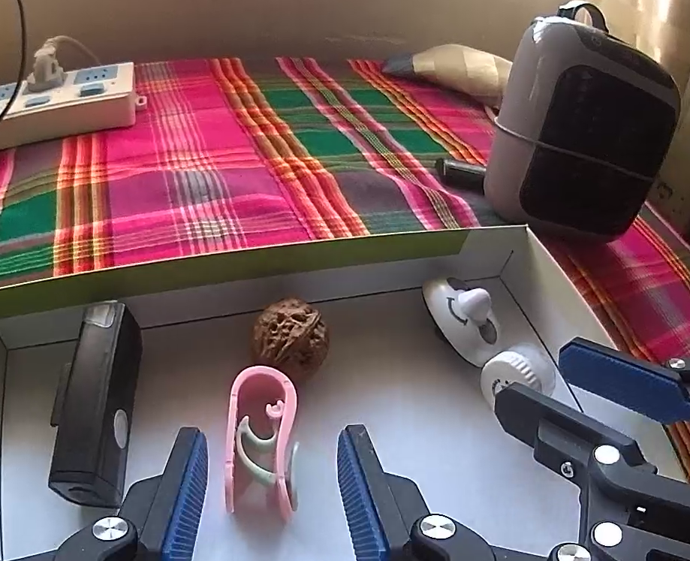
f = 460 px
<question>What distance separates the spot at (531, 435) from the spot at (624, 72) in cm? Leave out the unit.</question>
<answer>19.5</answer>
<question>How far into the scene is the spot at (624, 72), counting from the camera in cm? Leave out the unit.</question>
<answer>19.7</answer>
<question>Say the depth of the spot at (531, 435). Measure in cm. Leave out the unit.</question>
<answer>13.4</answer>
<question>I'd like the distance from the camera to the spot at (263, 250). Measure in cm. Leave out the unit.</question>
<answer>16.3</answer>
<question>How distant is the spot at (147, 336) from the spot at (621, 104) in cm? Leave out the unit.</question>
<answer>26.2</answer>
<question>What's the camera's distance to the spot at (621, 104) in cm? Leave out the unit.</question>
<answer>20.9</answer>
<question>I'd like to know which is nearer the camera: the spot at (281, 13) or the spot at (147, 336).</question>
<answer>spot at (147, 336)</answer>
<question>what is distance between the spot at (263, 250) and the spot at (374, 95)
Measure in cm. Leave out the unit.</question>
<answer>27.3</answer>
